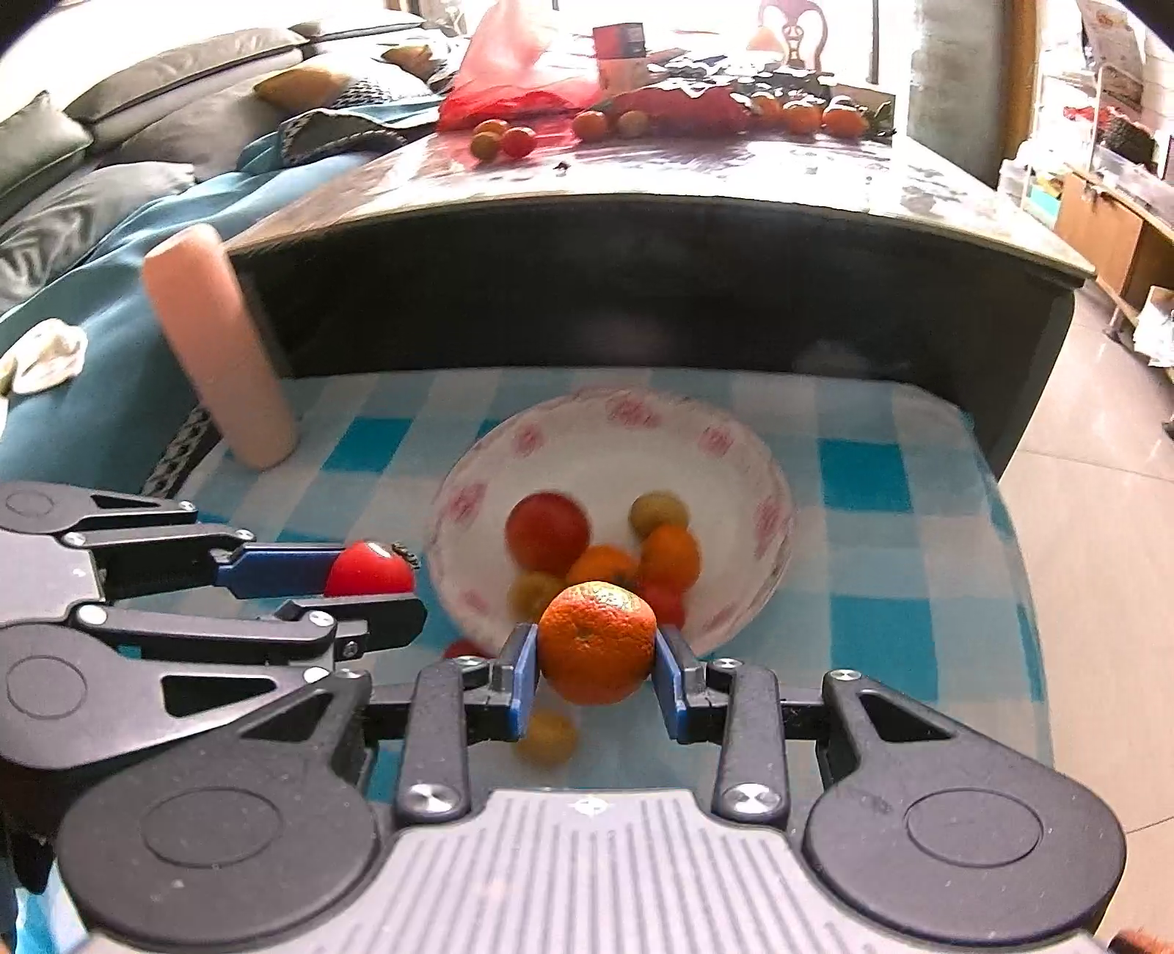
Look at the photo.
Q1. When a scanner sweeps this picture from top to bottom, does it reach the pink cylinder at <189, 279> earlier than the large red tomato at <548, 531>?
(a) no
(b) yes
A1. b

Q2. If the pink cylinder at <189, 279> slid sideways at a constant speed, which way, left or right, would get it out of the photo sooner?
(a) left
(b) right
A2. a

Q3. To make the large red tomato at <548, 531>'s bounding box enclose the pink cylinder at <189, 279> as well, do you extend it on the left or right side?
(a) right
(b) left
A3. b

